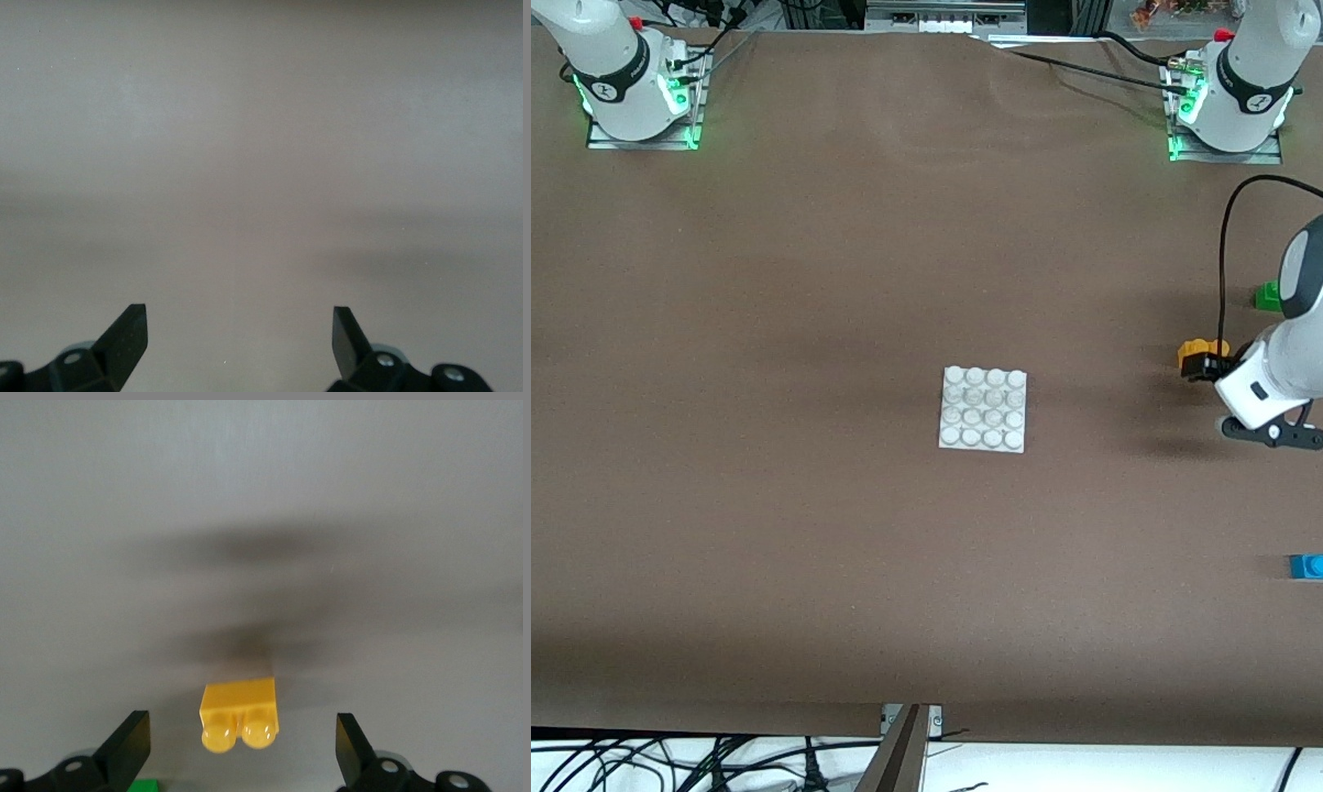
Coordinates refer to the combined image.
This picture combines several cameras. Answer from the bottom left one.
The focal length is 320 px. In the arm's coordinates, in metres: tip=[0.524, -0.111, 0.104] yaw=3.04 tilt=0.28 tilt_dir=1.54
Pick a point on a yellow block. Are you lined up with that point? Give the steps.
Yellow block: at (240, 716)
Spot straight below the gripper: (248, 623)
Gap right in the image: about -0.008 m
Gap up in the image: about -0.066 m
Image right, in the arm's axes = (cos(yaw), sin(yaw)) = (cos(3.04), sin(3.04)) = (-0.995, 0.101)
Image up, in the arm's axes = (-sin(yaw), cos(yaw)) = (-0.101, -0.995)
Move = gap right * image right + gap up * image up = -0.008 * (-0.995, 0.101) + (-0.066) * (-0.101, -0.995) = (0.015, 0.065) m
New position = tip + move = (0.524, -0.111) + (0.015, 0.065) = (0.539, -0.046) m
Length of the move = sqrt(0.015^2 + 0.065^2) = 0.067 m
Lined up (within 0.02 m)? 0.067 >= 0.02, so no
